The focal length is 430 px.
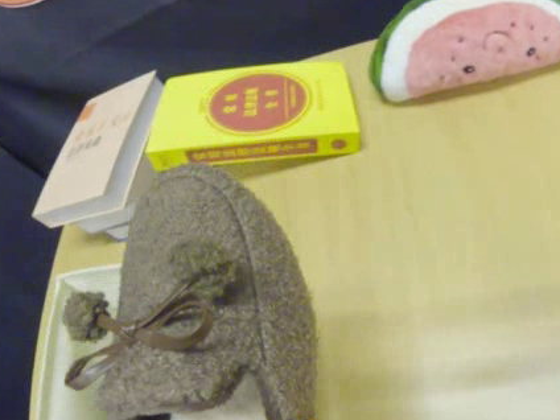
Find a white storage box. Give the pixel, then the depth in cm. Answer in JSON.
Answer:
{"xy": [62, 416], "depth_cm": 30.9}

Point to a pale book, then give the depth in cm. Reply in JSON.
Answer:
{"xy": [99, 152], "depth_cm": 55.9}

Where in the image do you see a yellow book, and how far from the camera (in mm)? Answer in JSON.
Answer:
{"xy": [254, 114], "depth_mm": 533}

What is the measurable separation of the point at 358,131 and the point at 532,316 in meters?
0.309

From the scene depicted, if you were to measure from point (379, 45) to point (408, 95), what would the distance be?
87 millimetres

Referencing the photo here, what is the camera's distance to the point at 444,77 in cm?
48.5

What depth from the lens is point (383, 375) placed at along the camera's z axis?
0.349m

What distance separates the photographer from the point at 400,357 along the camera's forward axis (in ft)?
1.162

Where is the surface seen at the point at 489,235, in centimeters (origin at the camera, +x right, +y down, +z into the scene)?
(20.9, 2.7, 39.0)

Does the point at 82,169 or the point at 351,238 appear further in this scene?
the point at 82,169

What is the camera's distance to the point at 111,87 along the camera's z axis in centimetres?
82.3

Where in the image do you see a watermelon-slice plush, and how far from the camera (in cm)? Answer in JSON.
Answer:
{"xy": [484, 40], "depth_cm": 43.8}

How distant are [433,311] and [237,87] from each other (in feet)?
1.367

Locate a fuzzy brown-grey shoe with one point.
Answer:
(205,297)

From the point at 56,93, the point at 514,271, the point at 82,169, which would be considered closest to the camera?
the point at 514,271

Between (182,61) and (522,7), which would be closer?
(522,7)

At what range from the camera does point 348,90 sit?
550 millimetres

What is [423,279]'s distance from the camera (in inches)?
15.45

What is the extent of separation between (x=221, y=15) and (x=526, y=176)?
1.988ft

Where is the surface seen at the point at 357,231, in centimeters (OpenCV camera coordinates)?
(8.3, 2.7, 45.6)

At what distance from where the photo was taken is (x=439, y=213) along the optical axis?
429 mm

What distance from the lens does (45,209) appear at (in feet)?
1.767
